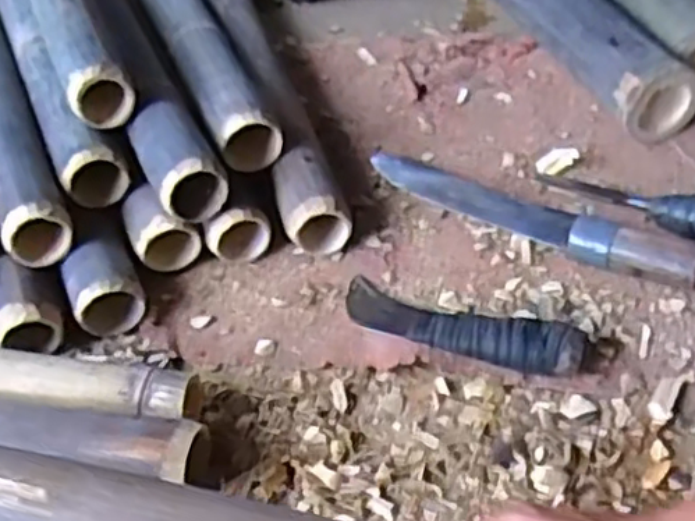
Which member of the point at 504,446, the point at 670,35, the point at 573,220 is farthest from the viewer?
the point at 670,35

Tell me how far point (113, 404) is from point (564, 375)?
0.340 meters

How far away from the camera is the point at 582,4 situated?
0.868 meters

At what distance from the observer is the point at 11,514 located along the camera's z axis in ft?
1.361

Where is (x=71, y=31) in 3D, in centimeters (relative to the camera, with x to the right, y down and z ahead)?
(-24.5, -20.3, 77.5)

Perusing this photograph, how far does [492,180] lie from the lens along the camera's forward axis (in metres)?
0.821

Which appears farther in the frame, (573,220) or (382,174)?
(382,174)

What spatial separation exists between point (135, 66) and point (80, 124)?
0.278 feet

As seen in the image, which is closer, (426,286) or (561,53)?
(426,286)

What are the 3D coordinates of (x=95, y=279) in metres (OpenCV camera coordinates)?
(-0.204, 0.015, 0.696)

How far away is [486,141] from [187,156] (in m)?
0.307

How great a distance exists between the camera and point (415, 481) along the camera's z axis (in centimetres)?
62.6

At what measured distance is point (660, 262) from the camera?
0.695m

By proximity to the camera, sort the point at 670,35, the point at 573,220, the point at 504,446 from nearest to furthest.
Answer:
the point at 504,446, the point at 573,220, the point at 670,35

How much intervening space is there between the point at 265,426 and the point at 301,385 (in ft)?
0.154

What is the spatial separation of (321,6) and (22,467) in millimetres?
757

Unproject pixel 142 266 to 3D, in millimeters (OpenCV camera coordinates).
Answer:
(-179, 6, 752)

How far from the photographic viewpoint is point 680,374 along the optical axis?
0.666m

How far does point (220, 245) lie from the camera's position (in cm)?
75.8

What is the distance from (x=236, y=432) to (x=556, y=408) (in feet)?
0.809

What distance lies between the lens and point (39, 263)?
713 millimetres

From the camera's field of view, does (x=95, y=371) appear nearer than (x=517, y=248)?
Yes

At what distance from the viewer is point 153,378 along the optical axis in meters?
0.630
